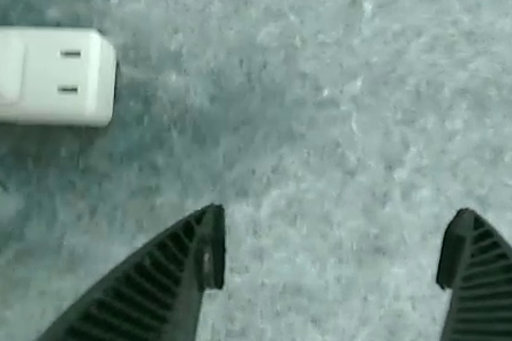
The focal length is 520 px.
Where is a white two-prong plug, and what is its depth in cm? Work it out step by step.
Position in the image: (42, 76)
Edges: (10, 121), (19, 27)
Size in the image = sqrt((19 - 10)^2 + (121 - 27)^2) = 94 px
Actual size: about 3.1 cm
Distance = focal length * actual size / size in the image = 520 * 3.1 / 94 = 17.1 cm
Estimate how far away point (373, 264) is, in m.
0.180
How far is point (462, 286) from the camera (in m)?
0.097
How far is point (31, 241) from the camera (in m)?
0.174
